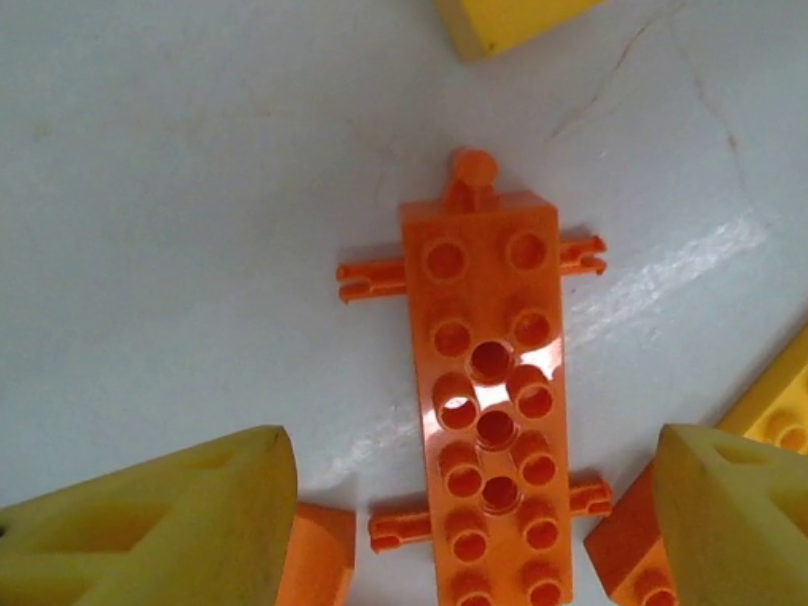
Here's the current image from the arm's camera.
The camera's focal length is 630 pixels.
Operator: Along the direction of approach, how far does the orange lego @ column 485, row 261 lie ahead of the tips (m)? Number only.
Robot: 0.040
